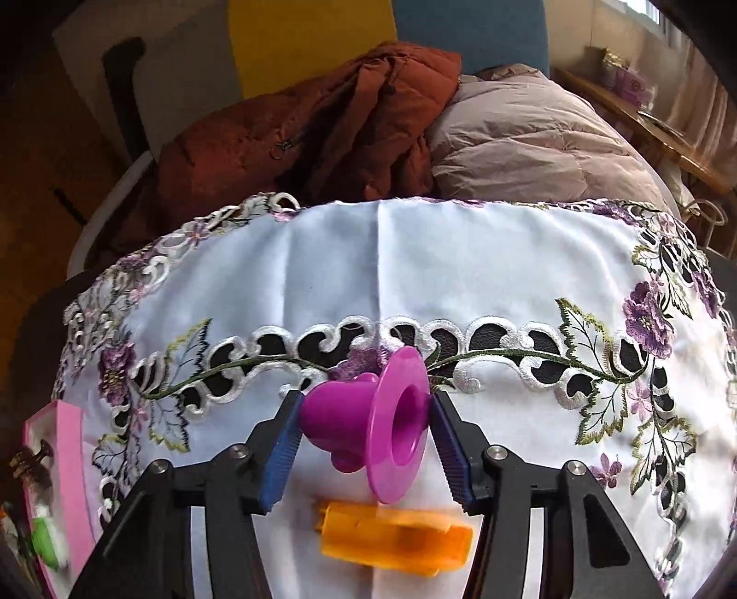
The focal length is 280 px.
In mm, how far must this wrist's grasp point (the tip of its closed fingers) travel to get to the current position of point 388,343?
38

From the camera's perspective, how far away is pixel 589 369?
132 mm

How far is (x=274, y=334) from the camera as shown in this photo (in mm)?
167

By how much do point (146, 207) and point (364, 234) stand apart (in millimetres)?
635

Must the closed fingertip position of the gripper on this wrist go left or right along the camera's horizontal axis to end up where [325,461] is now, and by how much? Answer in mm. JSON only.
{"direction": "left", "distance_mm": 22}

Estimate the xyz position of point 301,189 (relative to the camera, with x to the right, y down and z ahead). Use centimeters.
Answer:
(-10.0, -20.3, 39.0)

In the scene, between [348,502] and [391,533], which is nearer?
[391,533]

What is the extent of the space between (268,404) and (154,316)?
0.465ft

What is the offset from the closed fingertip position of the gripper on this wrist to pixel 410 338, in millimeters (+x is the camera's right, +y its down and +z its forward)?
(23, -28, 27)

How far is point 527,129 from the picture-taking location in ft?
0.836

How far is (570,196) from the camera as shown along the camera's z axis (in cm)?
23.2

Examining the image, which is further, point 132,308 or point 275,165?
point 275,165

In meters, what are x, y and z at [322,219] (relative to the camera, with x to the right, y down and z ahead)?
(-0.034, -0.080, 0.210)

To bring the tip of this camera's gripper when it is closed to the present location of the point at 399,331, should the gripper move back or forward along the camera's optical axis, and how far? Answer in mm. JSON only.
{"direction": "forward", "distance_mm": 29}

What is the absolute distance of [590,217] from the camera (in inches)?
7.23

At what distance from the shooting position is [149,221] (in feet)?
1.507

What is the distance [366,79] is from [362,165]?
13.7 cm

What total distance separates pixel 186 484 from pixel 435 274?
0.168 metres

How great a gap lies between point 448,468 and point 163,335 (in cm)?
21.3

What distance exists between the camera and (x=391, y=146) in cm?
32.4

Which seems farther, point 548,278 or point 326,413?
point 548,278

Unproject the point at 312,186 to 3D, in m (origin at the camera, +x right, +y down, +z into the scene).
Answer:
(-0.081, -0.202, 0.382)

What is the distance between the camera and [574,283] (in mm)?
157

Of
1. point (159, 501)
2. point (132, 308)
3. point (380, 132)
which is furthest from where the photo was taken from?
point (380, 132)

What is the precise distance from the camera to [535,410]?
12.9cm

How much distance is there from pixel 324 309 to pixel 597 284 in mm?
195

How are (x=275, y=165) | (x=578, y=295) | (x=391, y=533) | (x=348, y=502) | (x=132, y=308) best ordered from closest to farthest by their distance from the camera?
(x=391, y=533), (x=348, y=502), (x=578, y=295), (x=132, y=308), (x=275, y=165)
